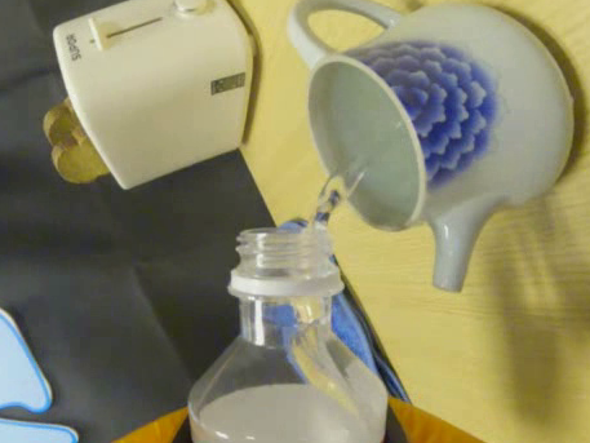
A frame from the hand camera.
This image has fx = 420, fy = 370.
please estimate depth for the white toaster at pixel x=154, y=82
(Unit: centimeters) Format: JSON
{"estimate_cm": 29.9}
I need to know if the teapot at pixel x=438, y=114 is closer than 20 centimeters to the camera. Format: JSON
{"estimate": true}
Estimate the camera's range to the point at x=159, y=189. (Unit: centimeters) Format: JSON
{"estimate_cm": 52.0}
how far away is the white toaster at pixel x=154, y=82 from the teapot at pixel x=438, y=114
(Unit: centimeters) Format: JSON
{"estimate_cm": 26.5}
